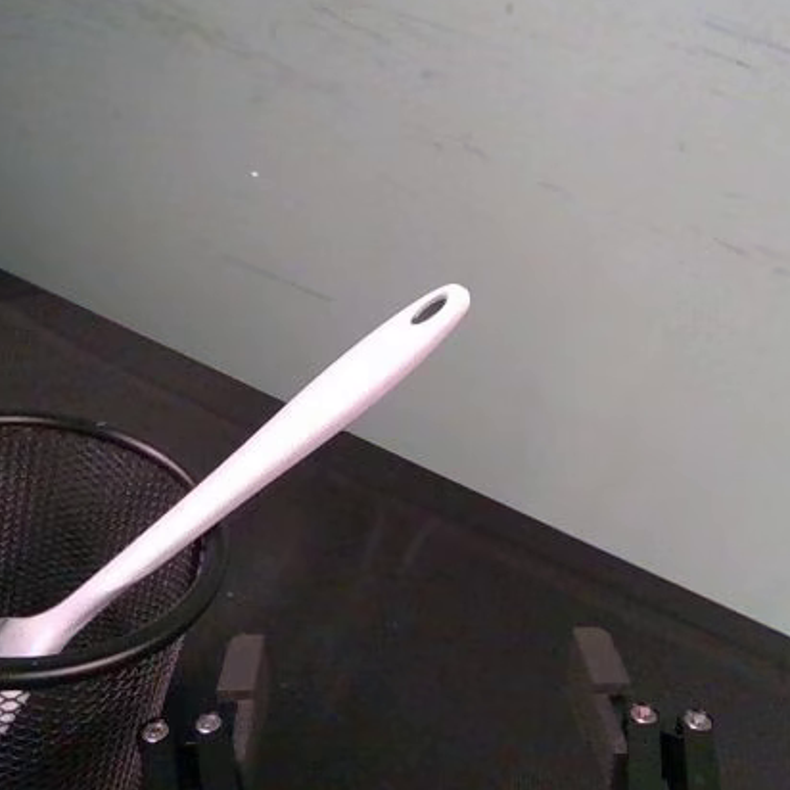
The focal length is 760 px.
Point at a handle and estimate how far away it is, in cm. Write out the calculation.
Position in the image: (361, 376)
Edges: (64, 621), (464, 292)
Size in pixels = √((464 - 64)² + (621 - 292)²) = 518 px
True size ≈ 13.3 cm
Distance = focal length × true size / size in pixels = 760 × 13.3 / 518 = 19.5 cm
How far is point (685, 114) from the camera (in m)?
0.599
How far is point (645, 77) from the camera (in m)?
0.599
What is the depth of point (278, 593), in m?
0.333
